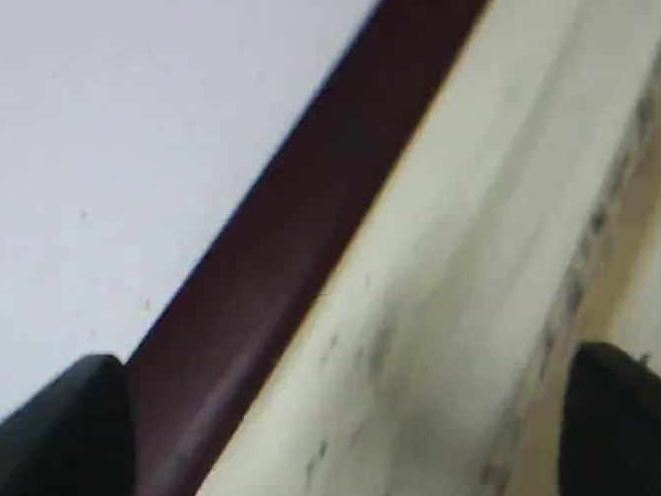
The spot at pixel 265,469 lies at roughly 0.182 m from the camera.
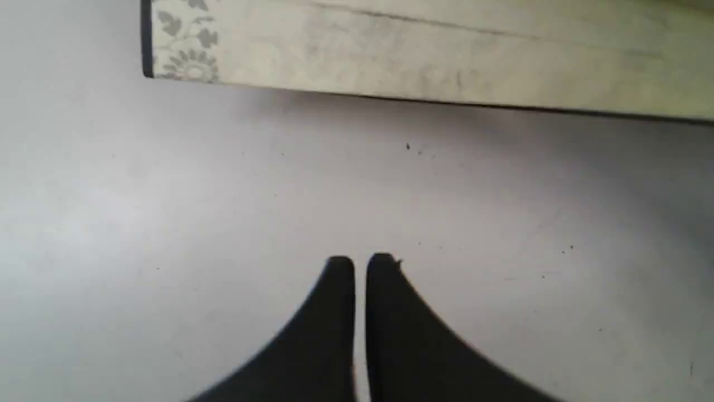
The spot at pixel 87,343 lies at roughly 0.205 m from the camera.
